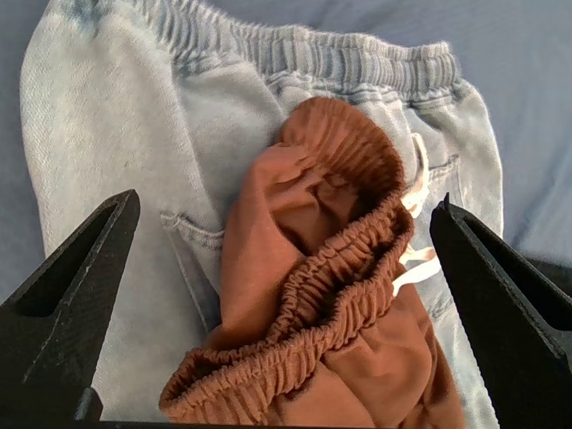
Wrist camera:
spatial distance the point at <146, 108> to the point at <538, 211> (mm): 499
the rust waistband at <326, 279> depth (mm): 193
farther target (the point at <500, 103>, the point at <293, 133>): point at <500, 103>
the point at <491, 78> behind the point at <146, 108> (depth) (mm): 250
